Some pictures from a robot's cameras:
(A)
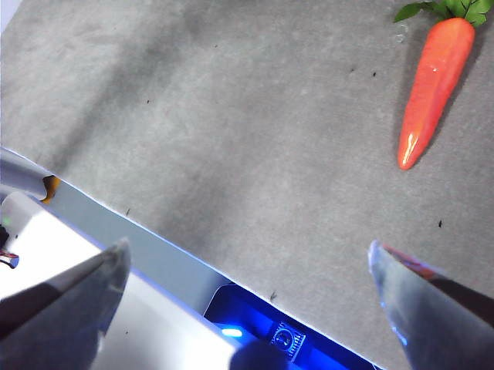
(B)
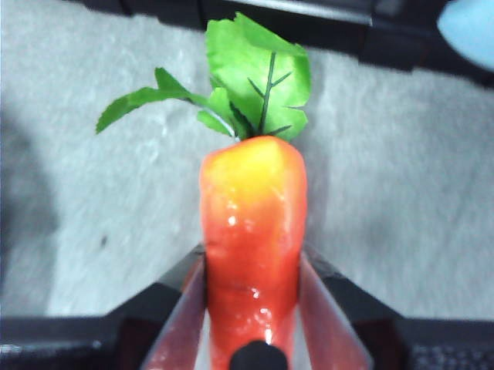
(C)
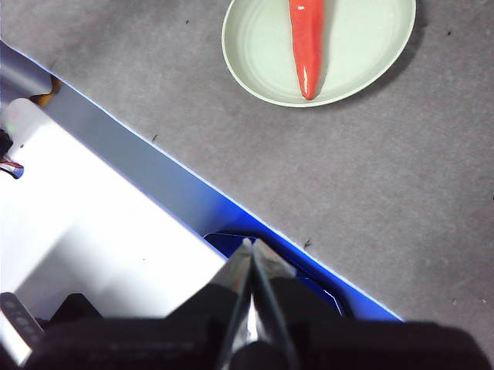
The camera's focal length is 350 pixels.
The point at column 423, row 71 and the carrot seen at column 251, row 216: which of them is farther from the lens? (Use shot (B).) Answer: The point at column 423, row 71
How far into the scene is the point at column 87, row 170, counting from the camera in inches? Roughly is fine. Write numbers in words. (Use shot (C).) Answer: Seventeen inches
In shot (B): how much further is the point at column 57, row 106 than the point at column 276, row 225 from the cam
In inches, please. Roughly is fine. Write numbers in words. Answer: Two inches
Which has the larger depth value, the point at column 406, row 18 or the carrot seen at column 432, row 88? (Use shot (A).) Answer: The point at column 406, row 18
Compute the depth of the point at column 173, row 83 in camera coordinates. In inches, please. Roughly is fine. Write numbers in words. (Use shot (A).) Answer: Nineteen inches
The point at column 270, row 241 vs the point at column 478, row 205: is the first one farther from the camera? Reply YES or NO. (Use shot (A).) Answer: YES
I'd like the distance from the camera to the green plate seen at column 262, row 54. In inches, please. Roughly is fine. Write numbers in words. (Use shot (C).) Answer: Sixteen inches
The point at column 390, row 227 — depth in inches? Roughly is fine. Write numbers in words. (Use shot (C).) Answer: Twelve inches
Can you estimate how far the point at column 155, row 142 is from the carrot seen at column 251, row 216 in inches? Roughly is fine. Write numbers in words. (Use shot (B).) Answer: Three inches
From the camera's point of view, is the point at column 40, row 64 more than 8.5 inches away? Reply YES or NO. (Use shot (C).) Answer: YES
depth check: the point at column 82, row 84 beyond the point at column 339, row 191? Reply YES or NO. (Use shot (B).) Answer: YES
